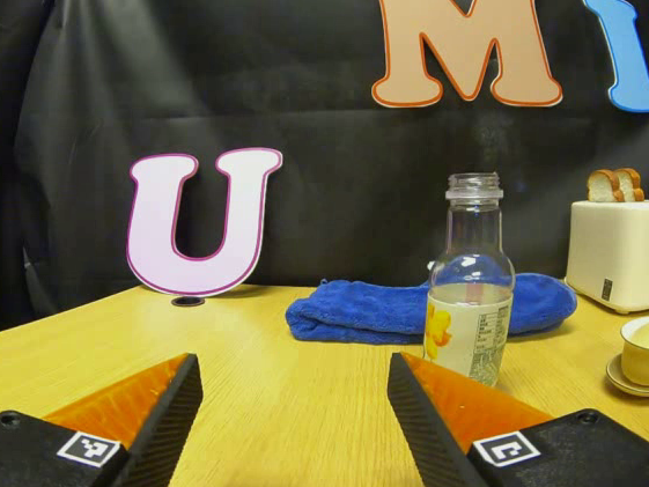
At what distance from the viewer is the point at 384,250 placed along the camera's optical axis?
63.2cm

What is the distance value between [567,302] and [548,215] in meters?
0.293

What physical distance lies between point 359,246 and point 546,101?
0.461 meters

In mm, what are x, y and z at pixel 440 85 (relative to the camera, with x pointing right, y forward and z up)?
(203, 553, 298)

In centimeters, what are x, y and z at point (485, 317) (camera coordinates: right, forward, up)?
(11.0, 23.4, -6.0)

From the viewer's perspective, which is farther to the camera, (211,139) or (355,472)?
(211,139)

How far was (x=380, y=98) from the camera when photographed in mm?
569

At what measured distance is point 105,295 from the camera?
25.07 inches

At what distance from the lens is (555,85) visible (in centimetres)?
52.6

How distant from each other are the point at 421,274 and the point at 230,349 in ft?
1.242

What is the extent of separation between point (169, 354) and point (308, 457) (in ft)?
0.710

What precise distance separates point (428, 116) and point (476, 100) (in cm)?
9.6

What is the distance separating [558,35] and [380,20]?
1.183ft

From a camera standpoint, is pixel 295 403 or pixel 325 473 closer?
pixel 325 473

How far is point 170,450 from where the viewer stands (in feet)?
0.310

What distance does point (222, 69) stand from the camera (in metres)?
0.576

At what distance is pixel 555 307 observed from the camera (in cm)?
36.0

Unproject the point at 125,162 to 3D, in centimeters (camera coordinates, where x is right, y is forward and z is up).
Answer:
(-37.1, 60.2, 16.4)

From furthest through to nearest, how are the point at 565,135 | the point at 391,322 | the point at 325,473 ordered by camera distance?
1. the point at 565,135
2. the point at 391,322
3. the point at 325,473

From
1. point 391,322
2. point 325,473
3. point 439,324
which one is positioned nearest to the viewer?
point 325,473

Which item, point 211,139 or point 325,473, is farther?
point 211,139

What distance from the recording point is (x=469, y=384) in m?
0.120

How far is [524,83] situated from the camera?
0.535m
